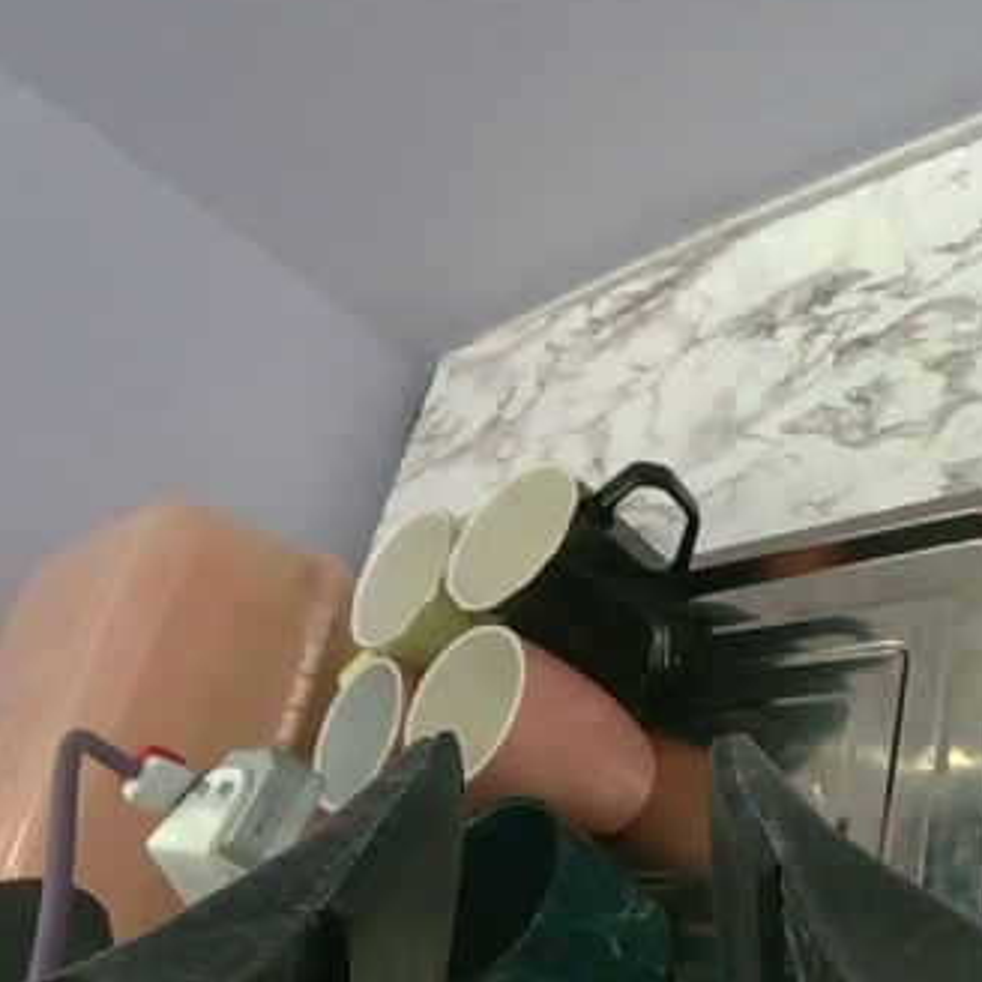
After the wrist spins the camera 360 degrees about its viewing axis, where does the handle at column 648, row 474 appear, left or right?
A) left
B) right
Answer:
B
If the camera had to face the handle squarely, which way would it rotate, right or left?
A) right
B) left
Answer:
A
